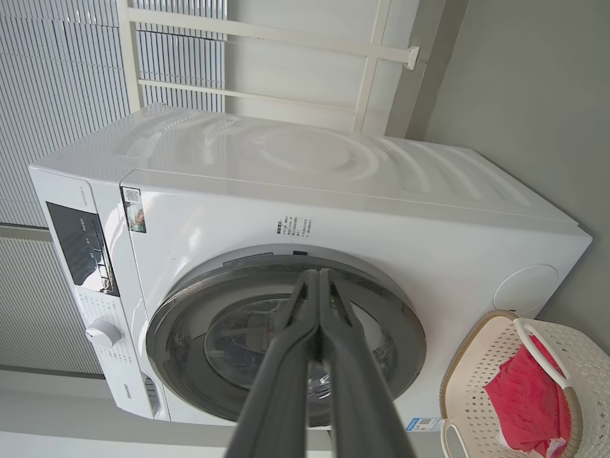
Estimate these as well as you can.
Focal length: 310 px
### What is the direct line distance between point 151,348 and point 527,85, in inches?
37.2 in.

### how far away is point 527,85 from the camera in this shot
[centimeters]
71.0 cm.

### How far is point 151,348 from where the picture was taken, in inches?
19.7 in.

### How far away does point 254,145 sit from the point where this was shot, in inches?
25.3 in.

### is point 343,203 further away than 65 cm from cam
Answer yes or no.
No.

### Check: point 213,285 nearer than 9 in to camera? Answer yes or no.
No.

